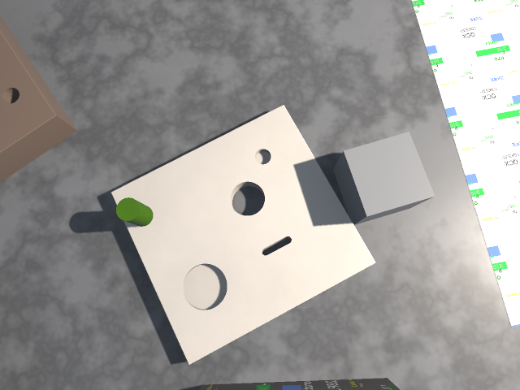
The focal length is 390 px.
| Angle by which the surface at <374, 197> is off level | 0 deg |
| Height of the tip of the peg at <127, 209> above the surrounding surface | 0.028 m |
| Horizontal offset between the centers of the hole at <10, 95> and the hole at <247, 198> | 0.184 m |
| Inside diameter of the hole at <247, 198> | 0.024 m |
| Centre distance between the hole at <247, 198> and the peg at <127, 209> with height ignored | 0.074 m |
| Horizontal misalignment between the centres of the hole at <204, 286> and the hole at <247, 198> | 0.066 m |
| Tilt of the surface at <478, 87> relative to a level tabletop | 0 deg |
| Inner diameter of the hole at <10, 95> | 0.012 m |
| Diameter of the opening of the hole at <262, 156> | 0.012 m |
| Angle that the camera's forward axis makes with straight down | 12 deg |
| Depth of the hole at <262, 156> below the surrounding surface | 0.006 m |
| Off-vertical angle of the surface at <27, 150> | 0 deg |
